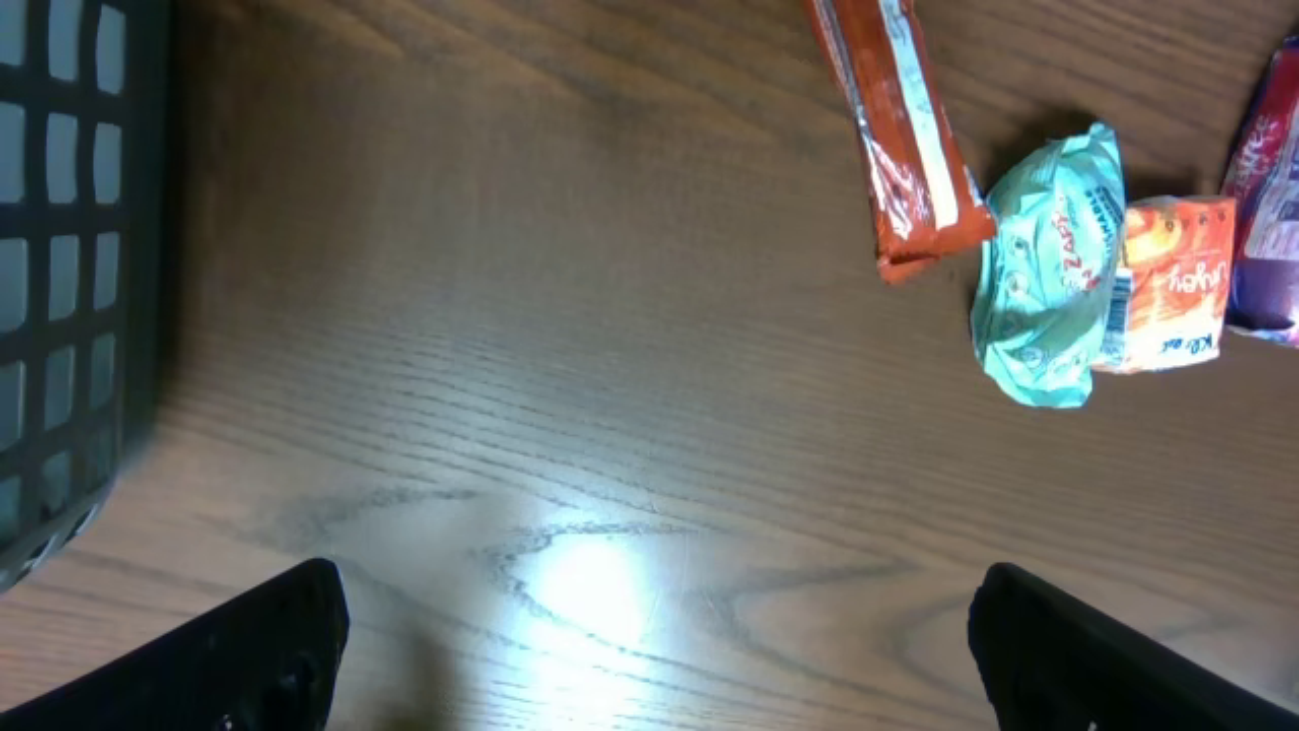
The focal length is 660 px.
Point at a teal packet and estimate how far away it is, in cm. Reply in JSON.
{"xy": [1058, 202], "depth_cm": 26.1}
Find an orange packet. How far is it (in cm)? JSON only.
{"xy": [1174, 264], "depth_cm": 27.3}
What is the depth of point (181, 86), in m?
0.265
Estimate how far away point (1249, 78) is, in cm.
29.8
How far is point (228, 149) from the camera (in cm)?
27.1
